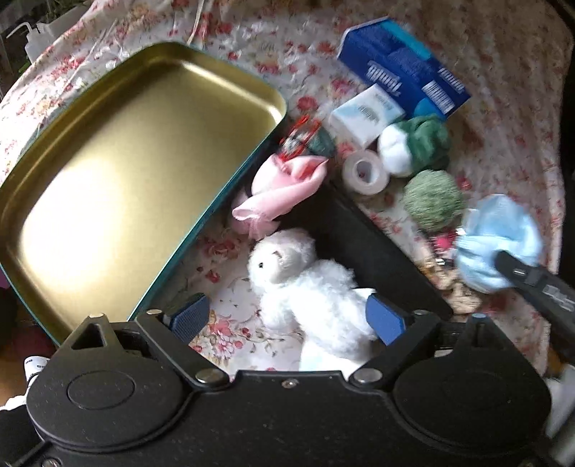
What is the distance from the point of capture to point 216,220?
0.751 ft

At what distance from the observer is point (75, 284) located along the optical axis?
0.172 m

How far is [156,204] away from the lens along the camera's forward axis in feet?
0.692

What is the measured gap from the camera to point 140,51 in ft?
0.711

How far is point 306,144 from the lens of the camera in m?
0.218

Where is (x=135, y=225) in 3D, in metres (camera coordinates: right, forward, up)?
(-0.132, 0.202, 0.008)

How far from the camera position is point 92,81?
0.741 ft

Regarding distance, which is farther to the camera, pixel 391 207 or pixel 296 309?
pixel 391 207

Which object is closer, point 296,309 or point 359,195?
point 296,309

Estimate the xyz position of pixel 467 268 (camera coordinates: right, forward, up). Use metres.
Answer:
(0.150, 0.190, -0.029)

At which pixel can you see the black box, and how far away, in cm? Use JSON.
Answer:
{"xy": [377, 252], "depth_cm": 20.0}

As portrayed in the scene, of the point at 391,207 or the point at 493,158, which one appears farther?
the point at 493,158

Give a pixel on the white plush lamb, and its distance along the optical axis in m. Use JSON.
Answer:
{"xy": [306, 284], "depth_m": 0.180}

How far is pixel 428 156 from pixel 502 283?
13.6 centimetres

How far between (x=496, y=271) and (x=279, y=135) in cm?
21.9

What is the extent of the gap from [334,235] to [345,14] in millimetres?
392

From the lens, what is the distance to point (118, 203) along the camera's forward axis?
202 millimetres

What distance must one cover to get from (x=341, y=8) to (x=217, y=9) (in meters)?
0.215

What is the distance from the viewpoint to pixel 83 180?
0.197m
